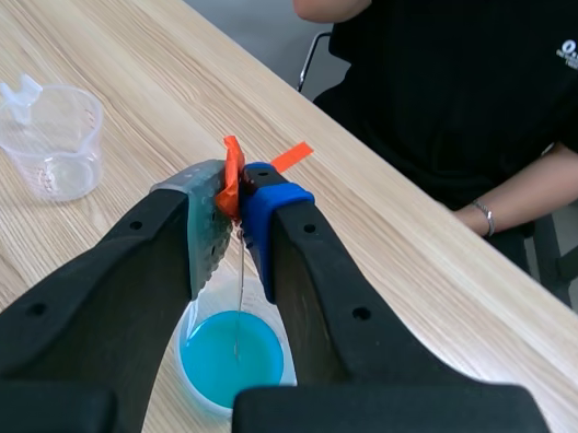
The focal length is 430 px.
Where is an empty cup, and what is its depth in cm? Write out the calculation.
Pixel: (48, 139)
Endpoints: (35, 193), (60, 86)
Span in the image = √((60 - 35)² + (193 - 86)²) = 110 px
Actual span ≈ 10.7 cm
Distance = focal length × actual span / span in the image = 430 × 10.7 / 110 = 41.8 cm
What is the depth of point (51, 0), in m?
0.637
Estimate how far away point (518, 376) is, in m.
0.394
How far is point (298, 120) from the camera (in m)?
0.563
